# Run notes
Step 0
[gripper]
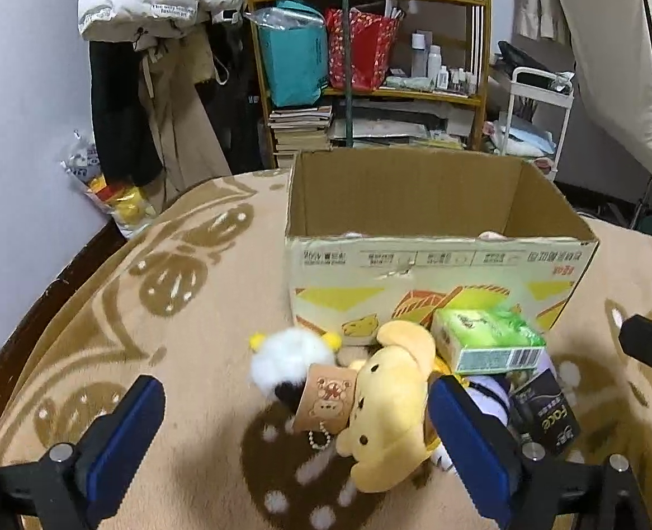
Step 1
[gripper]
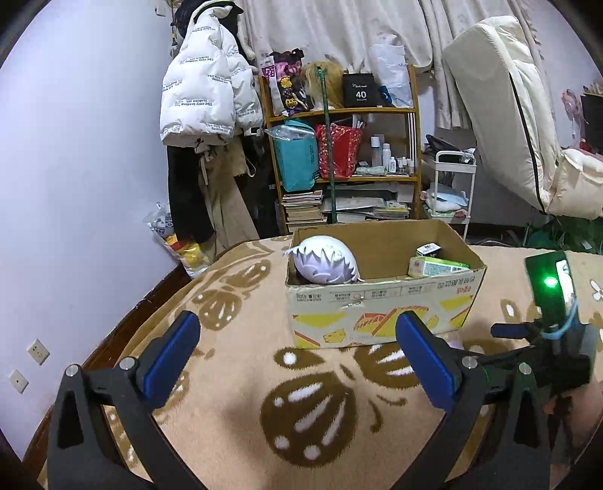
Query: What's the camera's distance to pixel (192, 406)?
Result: 21.9 cm
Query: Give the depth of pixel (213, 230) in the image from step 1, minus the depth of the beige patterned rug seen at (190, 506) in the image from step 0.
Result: 90.1 cm
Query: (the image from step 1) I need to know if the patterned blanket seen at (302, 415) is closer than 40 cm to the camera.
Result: yes
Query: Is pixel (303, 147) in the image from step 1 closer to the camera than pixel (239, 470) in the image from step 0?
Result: no
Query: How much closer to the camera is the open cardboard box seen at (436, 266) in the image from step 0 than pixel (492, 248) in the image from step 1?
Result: 20.8 cm
